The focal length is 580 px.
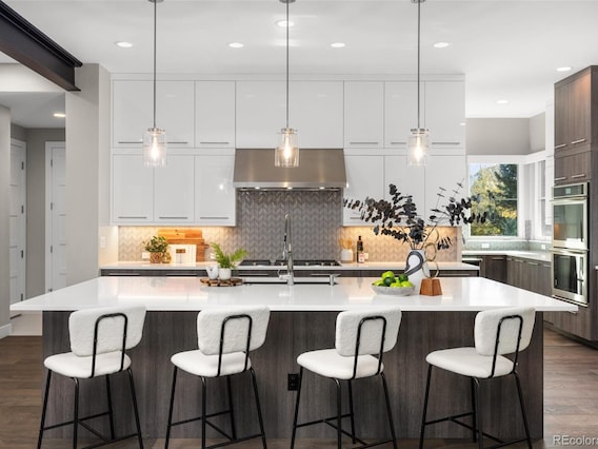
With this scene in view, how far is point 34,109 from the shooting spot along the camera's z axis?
22.0 feet

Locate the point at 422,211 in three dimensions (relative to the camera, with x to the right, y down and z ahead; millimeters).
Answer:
(1295, -138, 6129)

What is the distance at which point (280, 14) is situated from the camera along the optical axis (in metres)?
4.41

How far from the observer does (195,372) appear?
297 cm

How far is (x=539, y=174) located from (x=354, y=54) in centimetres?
427

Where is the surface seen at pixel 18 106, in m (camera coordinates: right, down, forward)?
(-3.21, -1.34, 6.58)

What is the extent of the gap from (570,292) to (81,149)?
17.4 feet

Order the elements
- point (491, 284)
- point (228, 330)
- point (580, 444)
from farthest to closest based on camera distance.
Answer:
point (491, 284)
point (580, 444)
point (228, 330)

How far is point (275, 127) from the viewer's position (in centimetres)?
613

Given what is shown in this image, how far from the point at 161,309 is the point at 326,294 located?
1.01 m

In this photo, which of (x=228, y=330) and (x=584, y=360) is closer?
(x=228, y=330)

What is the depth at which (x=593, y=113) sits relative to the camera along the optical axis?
235 inches

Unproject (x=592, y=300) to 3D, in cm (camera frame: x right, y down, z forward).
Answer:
(297, 77, 596)

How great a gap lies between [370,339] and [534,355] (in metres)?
1.26

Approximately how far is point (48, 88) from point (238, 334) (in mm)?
4079

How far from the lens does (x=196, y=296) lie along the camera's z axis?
3417 mm

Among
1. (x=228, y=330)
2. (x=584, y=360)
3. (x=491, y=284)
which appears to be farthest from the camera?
(x=584, y=360)

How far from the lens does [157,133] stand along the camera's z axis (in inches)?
153

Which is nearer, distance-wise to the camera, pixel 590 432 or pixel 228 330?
pixel 228 330

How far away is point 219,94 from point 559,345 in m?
4.49

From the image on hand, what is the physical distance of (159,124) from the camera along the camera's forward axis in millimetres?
6086

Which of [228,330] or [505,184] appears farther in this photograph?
[505,184]

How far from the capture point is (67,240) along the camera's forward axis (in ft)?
18.9
